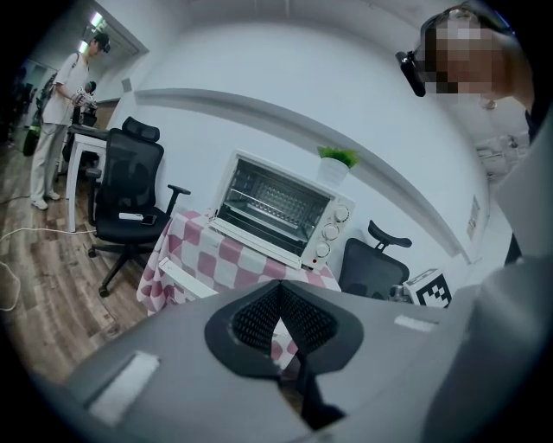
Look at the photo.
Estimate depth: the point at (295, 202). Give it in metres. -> It's roughly 0.629 metres from the lens.
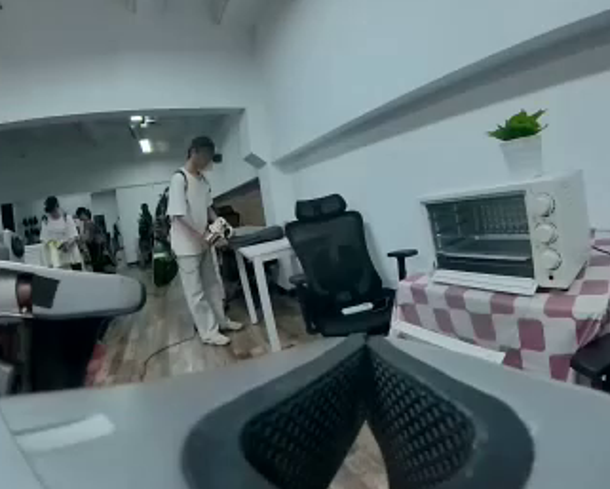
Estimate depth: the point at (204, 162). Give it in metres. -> It's roughly 2.205 metres from the lens.
